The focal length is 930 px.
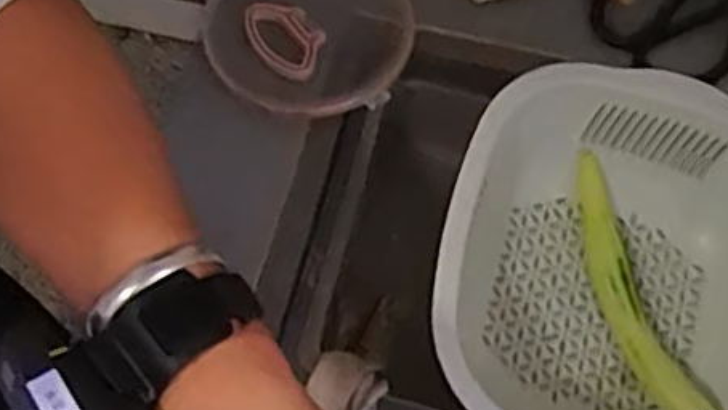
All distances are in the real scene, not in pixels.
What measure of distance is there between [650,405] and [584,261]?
10.9 cm

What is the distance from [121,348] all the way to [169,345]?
0.023 m

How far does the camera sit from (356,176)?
614mm

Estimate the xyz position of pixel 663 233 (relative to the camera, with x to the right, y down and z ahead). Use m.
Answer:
(0.219, 0.020, 0.685)

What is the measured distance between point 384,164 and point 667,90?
0.217m

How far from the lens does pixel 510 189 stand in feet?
2.163

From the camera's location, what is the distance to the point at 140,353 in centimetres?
37.0

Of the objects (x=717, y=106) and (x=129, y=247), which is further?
(x=717, y=106)

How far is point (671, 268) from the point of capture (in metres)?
0.685

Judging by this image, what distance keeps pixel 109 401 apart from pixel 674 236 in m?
0.460

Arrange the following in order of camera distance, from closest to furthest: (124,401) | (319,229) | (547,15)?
(124,401) < (319,229) < (547,15)

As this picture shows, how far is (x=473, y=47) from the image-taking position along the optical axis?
2.143 feet

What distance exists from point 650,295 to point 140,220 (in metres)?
0.430

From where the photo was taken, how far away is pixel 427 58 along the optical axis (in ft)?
2.160

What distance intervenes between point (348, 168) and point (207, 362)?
26.1 cm

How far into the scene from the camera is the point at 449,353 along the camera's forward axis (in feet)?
1.810

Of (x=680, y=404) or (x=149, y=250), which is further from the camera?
(x=680, y=404)

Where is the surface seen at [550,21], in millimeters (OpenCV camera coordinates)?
(133, -131, 660)

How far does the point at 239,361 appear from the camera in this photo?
1.224 feet

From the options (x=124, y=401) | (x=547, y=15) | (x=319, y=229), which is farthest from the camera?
(x=547, y=15)

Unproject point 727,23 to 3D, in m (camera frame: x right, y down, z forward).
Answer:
(0.259, -0.130, 0.666)

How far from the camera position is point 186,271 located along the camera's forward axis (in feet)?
1.257

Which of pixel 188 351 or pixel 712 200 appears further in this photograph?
pixel 712 200
